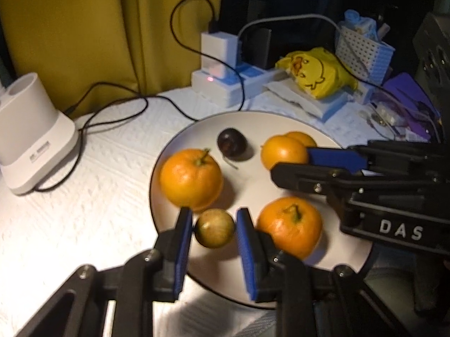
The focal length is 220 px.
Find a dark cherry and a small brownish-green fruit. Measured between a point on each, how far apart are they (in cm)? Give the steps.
Dark cherry: pixel (231, 142), depth ≈ 18.4 cm
Small brownish-green fruit: pixel (215, 228), depth ≈ 12.0 cm
Offset in the image plane ≈ 5.6 cm
Depth offset = 18.4 - 12.0 = 6.4 cm
Total distance = √(offset in the image plane² + depth offset²) = √(5.6² + 6.4²) = 8.5 cm
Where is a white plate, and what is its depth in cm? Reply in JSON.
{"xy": [250, 123], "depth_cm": 21.0}
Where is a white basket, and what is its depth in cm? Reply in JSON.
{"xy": [364, 52], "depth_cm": 29.1}
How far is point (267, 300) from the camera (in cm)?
6.7
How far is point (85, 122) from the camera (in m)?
0.225
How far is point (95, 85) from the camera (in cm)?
23.9
